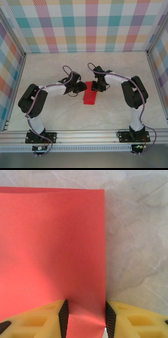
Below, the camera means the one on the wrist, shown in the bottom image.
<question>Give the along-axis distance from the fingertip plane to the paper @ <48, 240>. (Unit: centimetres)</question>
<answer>1.1 cm.</answer>
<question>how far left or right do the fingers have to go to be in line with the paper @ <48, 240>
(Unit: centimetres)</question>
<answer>Left 2.4 cm.</answer>
